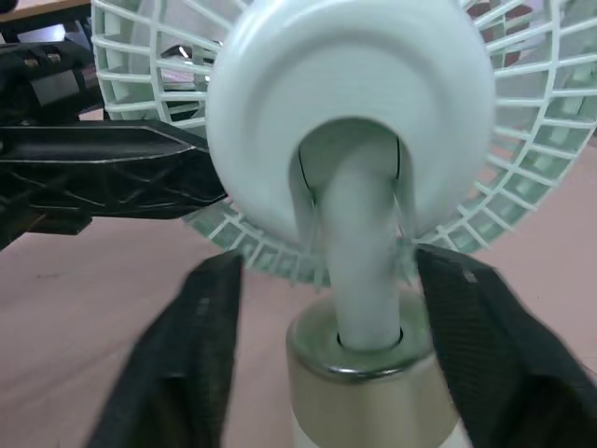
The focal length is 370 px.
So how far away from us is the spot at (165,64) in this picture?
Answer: 8.6 centimeters
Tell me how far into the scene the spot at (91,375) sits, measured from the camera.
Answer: 22.9 centimeters
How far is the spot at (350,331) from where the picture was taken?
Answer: 11.0 centimeters
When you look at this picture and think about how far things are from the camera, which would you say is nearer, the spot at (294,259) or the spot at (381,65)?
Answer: the spot at (381,65)
